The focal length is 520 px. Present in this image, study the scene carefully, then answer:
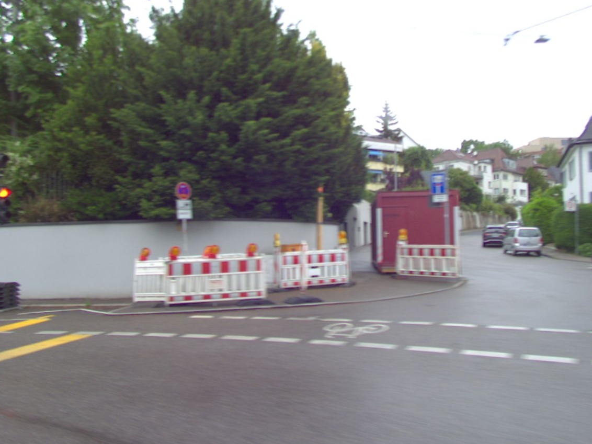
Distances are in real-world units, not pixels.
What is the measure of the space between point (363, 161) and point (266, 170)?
543cm

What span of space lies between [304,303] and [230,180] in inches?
180

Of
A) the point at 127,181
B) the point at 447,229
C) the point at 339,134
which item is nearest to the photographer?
the point at 127,181

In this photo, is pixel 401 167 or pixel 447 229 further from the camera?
pixel 401 167

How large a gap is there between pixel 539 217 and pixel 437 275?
83.2 feet

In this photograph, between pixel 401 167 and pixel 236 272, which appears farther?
pixel 401 167

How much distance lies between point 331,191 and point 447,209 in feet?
15.5

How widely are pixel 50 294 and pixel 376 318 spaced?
9.74 metres

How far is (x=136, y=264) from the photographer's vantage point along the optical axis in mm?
12050

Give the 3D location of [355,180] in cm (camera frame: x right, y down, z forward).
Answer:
(207, -140, 1817)

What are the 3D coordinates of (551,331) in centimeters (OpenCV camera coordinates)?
(371, 155, 752)

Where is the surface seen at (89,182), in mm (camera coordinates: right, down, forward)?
(-5910, -1086, 14995)

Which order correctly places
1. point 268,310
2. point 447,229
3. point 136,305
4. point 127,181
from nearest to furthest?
1. point 268,310
2. point 136,305
3. point 127,181
4. point 447,229

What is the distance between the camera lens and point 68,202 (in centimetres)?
1481

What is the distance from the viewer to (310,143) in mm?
14463

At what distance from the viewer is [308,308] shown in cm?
1099

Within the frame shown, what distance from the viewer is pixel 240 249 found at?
48.4ft

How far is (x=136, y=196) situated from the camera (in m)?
14.0

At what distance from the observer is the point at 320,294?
543 inches

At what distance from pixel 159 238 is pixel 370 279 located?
7.25 m

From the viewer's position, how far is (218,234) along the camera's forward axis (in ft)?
47.7

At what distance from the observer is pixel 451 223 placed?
62.7ft

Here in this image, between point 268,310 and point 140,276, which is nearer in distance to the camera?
point 268,310
